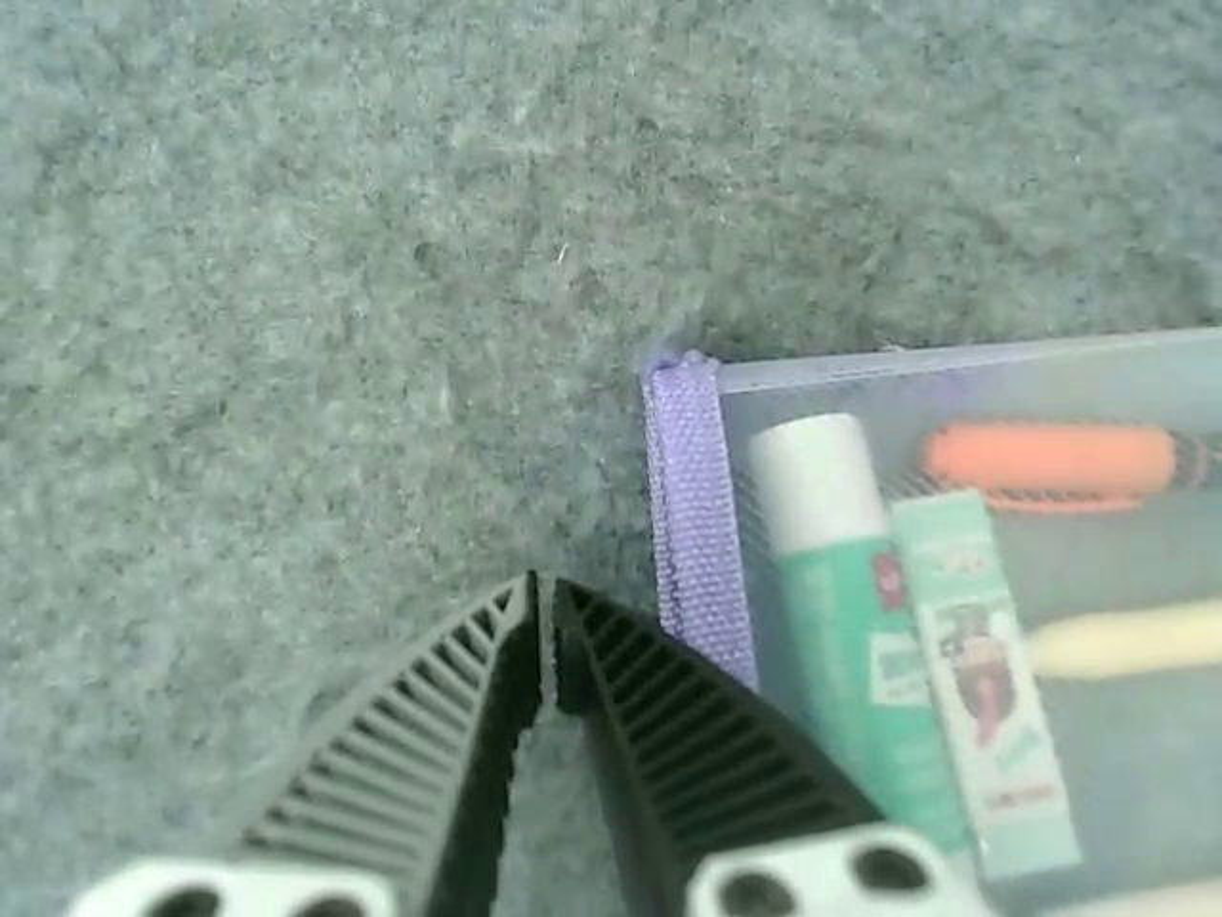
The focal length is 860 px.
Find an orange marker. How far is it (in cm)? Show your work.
Pixel: (1028, 467)
Edges: (1073, 425), (1073, 511)
Apparent size = 511 - 425 = 86 px
Physical size: about 1.6 cm
Depth = focal length * physical size / apparent size = 860 * 1.6 / 86 = 16.0 cm
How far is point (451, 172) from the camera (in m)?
0.174
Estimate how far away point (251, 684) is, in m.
0.147
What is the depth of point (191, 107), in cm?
17.6
